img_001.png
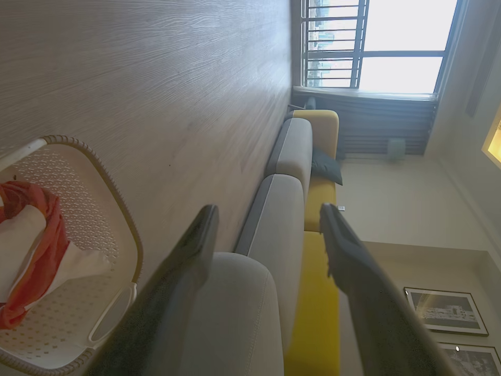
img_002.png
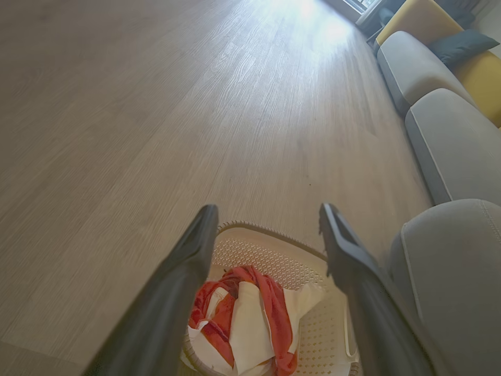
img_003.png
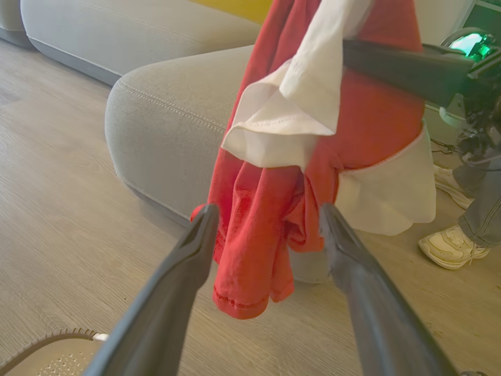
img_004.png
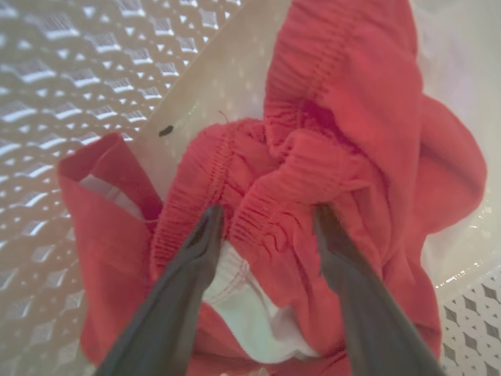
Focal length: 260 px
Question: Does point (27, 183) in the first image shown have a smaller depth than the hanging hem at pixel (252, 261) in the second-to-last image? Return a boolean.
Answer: false

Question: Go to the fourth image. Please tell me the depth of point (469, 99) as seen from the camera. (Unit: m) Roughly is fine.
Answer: approx. 0.1 m

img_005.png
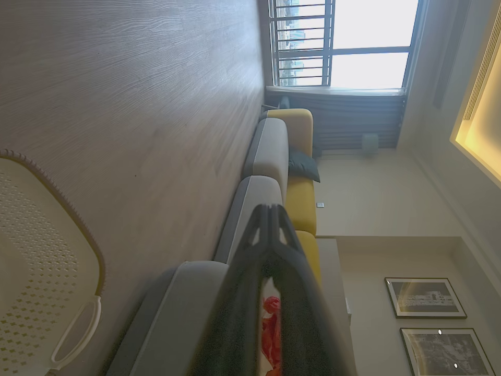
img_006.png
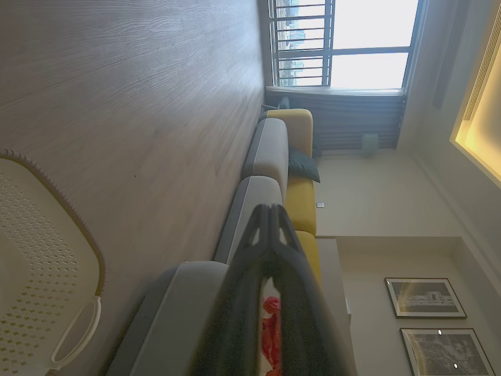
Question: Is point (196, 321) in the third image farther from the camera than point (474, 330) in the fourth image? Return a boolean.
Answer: true

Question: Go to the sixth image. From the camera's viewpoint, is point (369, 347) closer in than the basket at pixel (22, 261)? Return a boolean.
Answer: false

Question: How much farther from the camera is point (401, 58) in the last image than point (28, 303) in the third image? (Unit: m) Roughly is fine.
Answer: 3.2 m

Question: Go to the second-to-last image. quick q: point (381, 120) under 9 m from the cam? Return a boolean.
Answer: true

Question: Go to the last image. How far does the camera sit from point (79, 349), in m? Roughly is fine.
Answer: approx. 0.4 m

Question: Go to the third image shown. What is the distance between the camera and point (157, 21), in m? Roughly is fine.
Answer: approx. 0.9 m

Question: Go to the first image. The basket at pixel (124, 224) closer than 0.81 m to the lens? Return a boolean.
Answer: true

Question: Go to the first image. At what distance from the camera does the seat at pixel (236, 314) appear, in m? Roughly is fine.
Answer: approx. 0.7 m

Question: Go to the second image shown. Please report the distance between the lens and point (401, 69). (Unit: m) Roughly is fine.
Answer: approx. 1.8 m

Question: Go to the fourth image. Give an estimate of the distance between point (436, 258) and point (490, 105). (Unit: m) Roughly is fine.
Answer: approx. 0.1 m

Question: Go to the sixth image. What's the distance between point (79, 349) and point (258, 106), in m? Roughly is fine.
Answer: approx. 2.9 m

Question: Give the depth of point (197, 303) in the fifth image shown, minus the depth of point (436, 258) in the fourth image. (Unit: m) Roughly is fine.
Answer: 0.6 m

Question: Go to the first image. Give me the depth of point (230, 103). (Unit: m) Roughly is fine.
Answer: approx. 1.3 m

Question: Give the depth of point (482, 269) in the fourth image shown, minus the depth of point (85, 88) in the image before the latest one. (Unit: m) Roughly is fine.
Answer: -0.5 m

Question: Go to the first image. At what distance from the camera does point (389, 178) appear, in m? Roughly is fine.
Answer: approx. 3.5 m

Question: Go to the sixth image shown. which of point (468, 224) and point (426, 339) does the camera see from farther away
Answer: point (468, 224)

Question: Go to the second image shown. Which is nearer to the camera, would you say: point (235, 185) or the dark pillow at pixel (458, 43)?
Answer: point (235, 185)

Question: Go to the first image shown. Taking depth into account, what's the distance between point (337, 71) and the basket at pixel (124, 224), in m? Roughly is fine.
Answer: approx. 4.1 m

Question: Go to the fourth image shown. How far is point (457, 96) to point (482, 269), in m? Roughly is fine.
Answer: approx. 0.1 m

